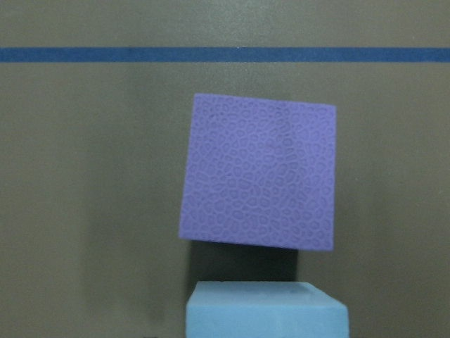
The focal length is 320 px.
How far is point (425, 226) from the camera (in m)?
0.19
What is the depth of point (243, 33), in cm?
21.1
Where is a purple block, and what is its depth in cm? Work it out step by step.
Pixel: (260, 177)
Edge pixels: (186, 165), (335, 179)
Apparent size = √((335 - 186)² + (179 - 165)²) = 150 px
Real size ≈ 6.1 cm
Distance = focal length · real size / apparent size = 320 · 6.1 / 150 = 13.0 cm
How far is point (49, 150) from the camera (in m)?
0.20
